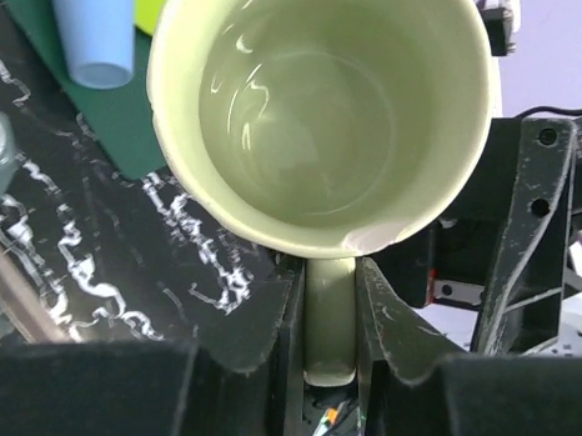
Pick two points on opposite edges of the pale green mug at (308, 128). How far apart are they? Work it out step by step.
Physical size: about 7.8 cm
Edges: (153, 38), (445, 208)
Apparent size = sqrt((445 - 153)^2 + (208 - 38)^2) = 338 px
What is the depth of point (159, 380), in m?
0.033
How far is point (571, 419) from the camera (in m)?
0.031
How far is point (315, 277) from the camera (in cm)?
13.3
